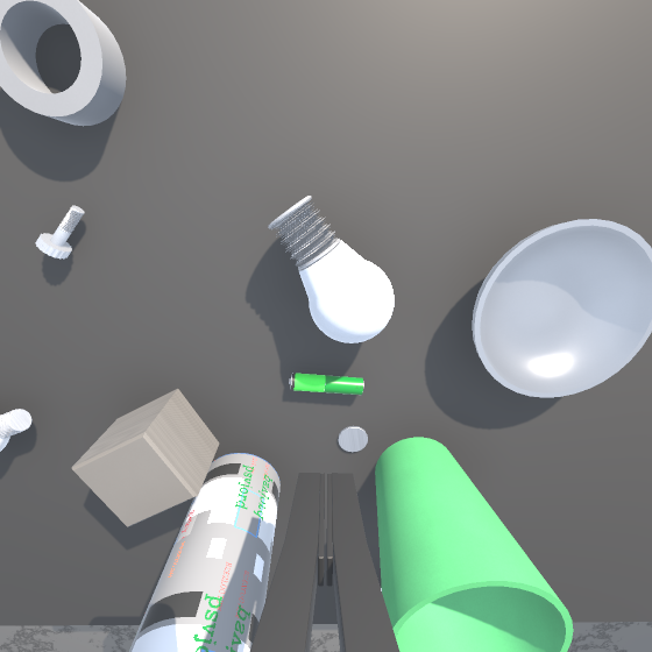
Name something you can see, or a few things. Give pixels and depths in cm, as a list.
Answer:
- cup (452, 555): 14.6 cm
- block (149, 459): 17.9 cm
- coin (353, 439): 23.1 cm
- bulb (335, 277): 15.9 cm
- battery (326, 383): 20.8 cm
- bowl (565, 307): 20.2 cm

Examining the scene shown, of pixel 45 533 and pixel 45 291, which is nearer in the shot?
pixel 45 291

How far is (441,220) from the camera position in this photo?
18.8cm

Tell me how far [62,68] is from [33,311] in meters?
0.127

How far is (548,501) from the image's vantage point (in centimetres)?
25.6

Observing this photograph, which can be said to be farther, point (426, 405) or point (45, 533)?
point (45, 533)

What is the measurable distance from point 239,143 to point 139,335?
0.123m

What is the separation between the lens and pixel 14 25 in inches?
5.71

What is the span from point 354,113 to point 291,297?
3.90 inches

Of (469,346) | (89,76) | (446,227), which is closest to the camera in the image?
(89,76)

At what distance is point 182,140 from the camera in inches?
6.80

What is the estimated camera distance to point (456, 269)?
0.197m

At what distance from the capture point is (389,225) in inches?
7.42

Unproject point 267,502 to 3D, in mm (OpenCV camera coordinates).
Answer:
(-35, 105, 207)

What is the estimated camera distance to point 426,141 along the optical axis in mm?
175

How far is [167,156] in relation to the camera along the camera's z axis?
0.574 feet

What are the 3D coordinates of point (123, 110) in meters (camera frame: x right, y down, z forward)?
(-0.098, -0.105, 0.168)

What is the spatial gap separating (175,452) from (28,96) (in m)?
0.178
